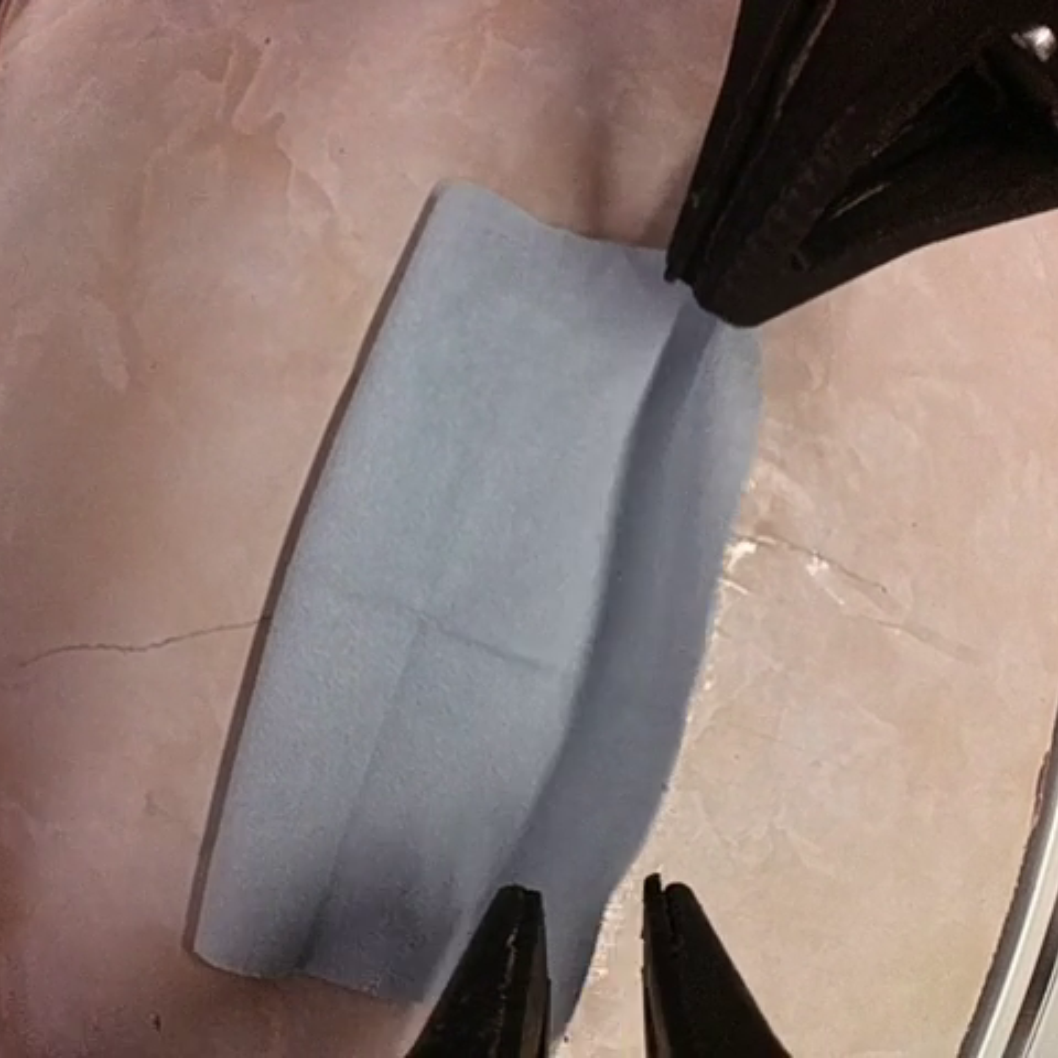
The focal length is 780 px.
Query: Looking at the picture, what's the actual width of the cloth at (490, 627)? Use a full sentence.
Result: The estimated width of the cloth at (490, 627) is 7.0 cm.
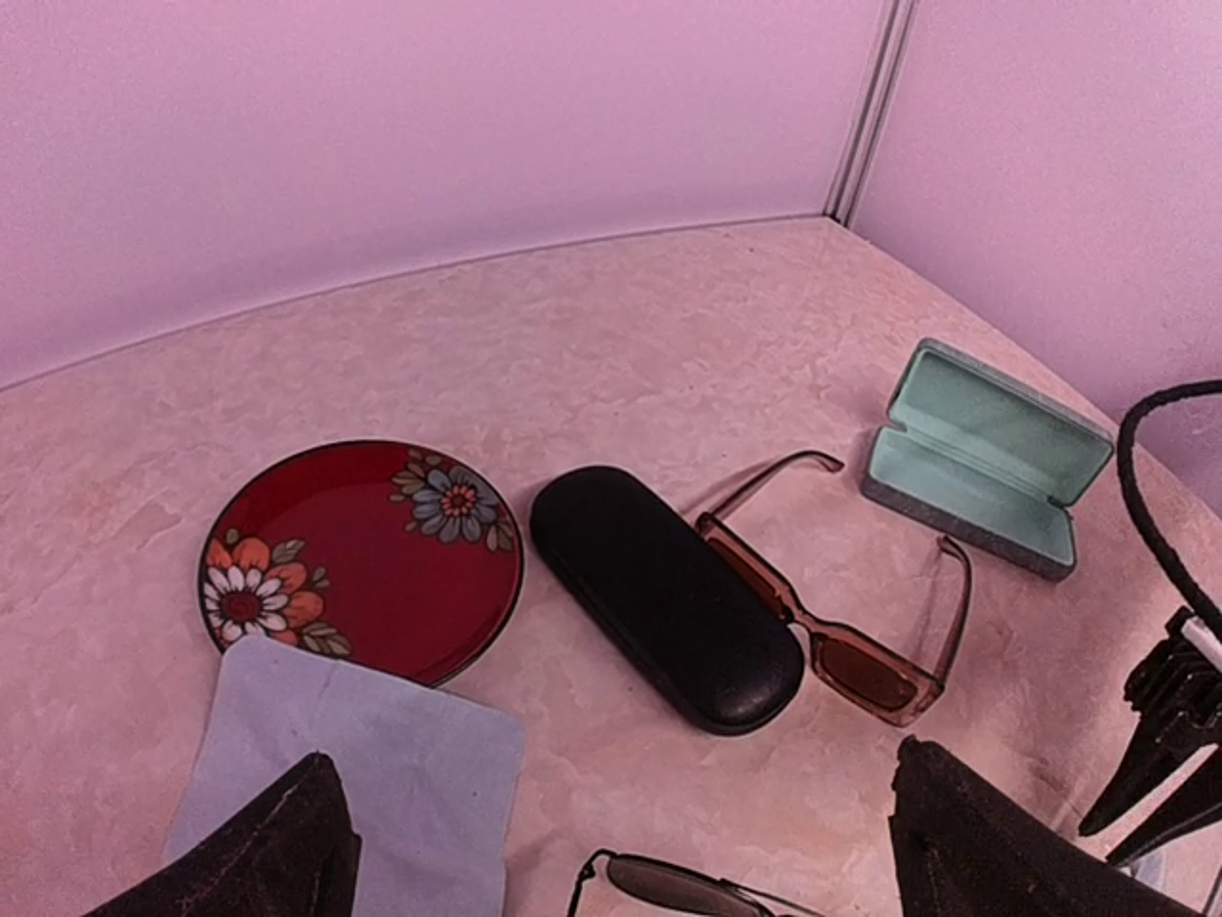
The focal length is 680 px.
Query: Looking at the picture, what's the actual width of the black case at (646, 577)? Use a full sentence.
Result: The estimated width of the black case at (646, 577) is 6.2 cm.
